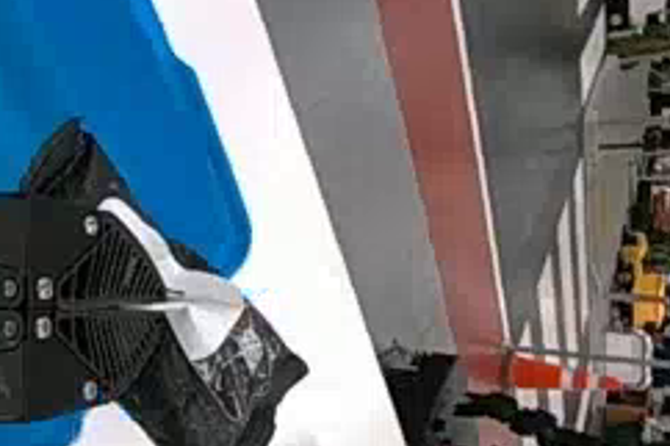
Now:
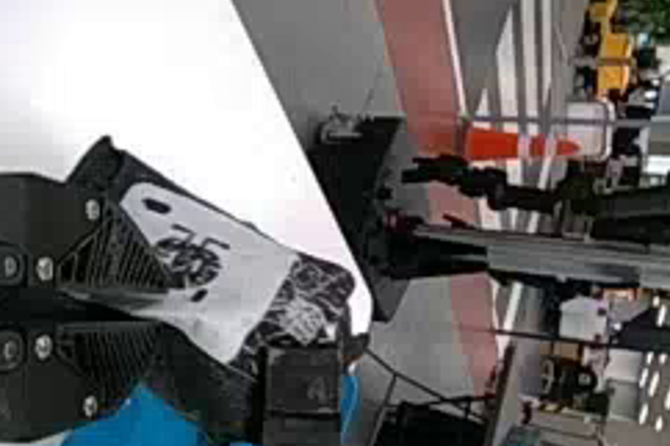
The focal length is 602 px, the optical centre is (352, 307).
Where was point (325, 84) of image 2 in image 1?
[389, 319]
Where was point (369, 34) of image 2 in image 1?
[426, 277]
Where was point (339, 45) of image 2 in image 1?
[400, 287]
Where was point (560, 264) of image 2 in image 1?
out of view
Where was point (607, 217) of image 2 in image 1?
out of view
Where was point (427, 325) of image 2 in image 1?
out of view
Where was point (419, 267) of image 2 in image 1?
out of view
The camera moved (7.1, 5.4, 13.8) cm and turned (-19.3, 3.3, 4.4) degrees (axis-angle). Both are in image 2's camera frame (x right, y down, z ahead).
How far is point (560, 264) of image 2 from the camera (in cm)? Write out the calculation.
In image 1: out of view, so can't triangulate
Estimated depth ≈ 192.1 cm
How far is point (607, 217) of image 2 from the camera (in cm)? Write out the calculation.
In image 1: out of view, so can't triangulate
Estimated depth ≈ 177.0 cm
